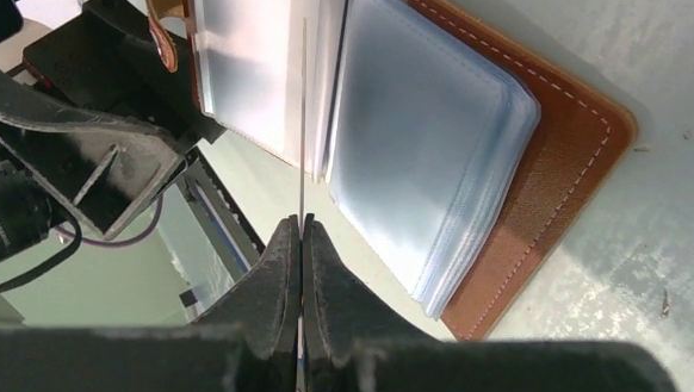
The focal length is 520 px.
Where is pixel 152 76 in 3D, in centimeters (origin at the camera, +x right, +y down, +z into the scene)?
(-10.2, -6.3, 26.0)

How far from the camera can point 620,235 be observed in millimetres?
111

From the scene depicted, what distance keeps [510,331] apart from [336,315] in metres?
0.093

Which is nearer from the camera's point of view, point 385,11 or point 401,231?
point 385,11

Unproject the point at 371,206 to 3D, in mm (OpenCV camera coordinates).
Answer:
(8, 3, 176)

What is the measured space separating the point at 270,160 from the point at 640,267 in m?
0.200

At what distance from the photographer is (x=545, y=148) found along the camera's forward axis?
115mm

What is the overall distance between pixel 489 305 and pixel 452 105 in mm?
62

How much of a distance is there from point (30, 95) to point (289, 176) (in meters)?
0.126

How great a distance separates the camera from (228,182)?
14.87 inches

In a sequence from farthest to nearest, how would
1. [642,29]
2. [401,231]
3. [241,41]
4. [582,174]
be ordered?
[241,41] → [401,231] → [582,174] → [642,29]

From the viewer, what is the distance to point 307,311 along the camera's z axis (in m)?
0.085

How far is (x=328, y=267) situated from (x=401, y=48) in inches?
2.44

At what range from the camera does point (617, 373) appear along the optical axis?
1.32 inches

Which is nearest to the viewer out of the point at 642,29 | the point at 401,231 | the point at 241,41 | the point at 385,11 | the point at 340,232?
the point at 642,29

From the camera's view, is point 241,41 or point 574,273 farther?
point 241,41

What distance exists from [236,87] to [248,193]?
0.142 meters

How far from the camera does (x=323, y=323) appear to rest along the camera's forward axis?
77 mm

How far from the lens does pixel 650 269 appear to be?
0.355 ft

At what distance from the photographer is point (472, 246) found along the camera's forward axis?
0.145m

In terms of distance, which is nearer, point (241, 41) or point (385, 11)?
point (385, 11)

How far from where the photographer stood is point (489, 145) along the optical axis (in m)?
0.122

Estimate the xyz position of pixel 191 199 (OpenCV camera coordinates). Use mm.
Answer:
(-161, 4, 522)
